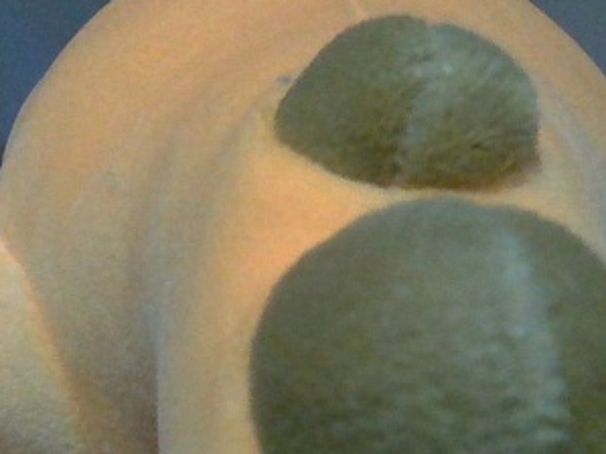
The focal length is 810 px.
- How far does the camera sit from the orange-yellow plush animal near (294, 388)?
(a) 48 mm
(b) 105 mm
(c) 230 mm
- (a) 48 mm
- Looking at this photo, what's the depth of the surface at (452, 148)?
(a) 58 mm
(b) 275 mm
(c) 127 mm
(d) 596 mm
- (a) 58 mm
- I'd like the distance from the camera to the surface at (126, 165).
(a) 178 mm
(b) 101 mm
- (b) 101 mm
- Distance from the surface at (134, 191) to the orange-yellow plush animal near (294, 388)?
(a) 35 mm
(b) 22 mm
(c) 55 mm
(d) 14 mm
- (c) 55 mm
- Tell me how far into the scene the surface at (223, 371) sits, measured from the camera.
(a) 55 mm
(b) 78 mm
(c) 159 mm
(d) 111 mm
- (a) 55 mm
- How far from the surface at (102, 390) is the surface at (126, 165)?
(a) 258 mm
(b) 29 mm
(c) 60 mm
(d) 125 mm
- (b) 29 mm
